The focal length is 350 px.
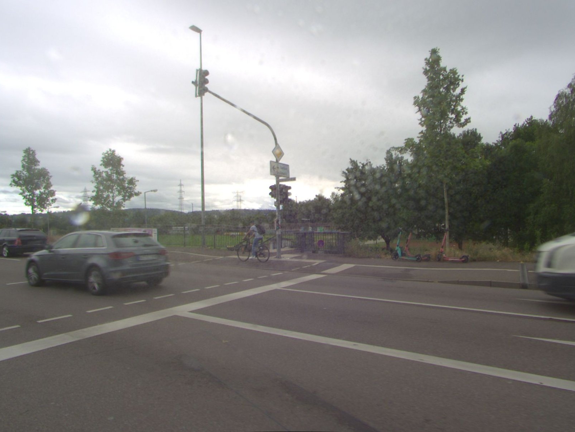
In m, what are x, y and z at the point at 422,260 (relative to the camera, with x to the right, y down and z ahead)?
(5.13, 1.63, 13.32)

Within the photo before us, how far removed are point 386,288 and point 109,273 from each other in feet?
21.1

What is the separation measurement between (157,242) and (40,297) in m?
2.70

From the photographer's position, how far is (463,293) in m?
8.03

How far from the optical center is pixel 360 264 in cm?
1325

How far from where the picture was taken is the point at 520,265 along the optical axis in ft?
37.6

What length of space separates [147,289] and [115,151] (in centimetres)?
2180

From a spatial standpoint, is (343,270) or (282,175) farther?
(282,175)

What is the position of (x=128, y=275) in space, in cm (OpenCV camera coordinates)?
(-341, 123, 758)

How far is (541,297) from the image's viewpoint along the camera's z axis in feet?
24.7

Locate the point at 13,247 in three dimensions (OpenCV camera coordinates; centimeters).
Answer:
(-1369, 152, 1779)

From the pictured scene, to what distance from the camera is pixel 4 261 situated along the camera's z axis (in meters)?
15.5

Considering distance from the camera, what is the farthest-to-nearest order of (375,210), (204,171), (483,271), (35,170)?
(375,210)
(35,170)
(204,171)
(483,271)

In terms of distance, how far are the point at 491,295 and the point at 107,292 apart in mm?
8496

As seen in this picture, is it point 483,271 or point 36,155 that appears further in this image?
point 36,155

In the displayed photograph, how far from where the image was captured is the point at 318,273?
11527 mm

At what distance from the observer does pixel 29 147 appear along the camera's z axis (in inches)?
1271

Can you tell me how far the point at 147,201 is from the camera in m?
31.8

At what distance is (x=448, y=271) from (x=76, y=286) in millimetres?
10710

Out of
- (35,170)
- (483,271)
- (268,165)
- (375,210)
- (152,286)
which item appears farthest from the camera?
(375,210)

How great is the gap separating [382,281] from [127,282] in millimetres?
6552

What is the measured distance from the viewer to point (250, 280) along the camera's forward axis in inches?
399

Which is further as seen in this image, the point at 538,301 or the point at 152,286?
the point at 152,286
